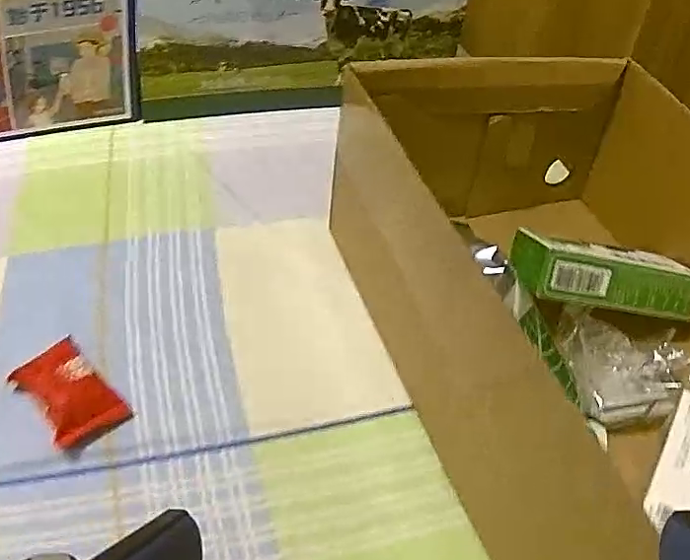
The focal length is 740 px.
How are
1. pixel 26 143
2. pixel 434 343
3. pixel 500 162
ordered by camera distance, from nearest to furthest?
pixel 434 343
pixel 500 162
pixel 26 143

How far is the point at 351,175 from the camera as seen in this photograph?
443 mm

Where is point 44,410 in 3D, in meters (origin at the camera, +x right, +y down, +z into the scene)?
(-0.165, 0.068, 0.375)

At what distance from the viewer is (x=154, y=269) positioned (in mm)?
471

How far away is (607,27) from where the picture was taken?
830 millimetres

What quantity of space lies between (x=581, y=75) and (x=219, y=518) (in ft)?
1.197

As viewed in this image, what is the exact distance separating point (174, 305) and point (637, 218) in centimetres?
32.8

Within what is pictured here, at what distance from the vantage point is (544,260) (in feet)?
1.366

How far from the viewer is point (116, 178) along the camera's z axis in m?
0.539

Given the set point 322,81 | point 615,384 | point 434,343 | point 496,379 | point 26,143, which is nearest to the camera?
point 496,379

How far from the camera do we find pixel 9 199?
0.510 metres

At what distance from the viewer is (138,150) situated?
0.566 meters

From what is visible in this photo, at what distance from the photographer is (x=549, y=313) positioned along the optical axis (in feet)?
1.434

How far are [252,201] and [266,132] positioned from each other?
95mm

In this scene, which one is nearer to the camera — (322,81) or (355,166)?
(355,166)

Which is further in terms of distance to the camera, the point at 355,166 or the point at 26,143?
the point at 26,143

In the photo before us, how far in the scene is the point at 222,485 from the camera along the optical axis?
36.2 centimetres

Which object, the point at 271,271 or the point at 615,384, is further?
the point at 271,271

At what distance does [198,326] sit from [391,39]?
12.15 inches

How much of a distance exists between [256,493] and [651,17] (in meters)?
0.780

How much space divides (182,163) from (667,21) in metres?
0.659

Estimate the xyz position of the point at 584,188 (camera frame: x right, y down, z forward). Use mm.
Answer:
(188, -75, 561)

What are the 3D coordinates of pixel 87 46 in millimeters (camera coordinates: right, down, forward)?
(-204, -183, 534)
